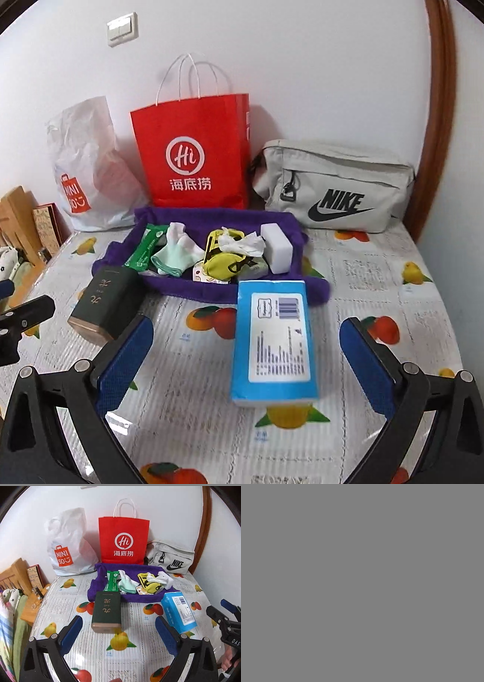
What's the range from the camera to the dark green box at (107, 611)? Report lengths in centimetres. 24.5 cm
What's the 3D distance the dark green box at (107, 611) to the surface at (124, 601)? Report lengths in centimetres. 10.4 cm
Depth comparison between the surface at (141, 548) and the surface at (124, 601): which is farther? the surface at (141, 548)
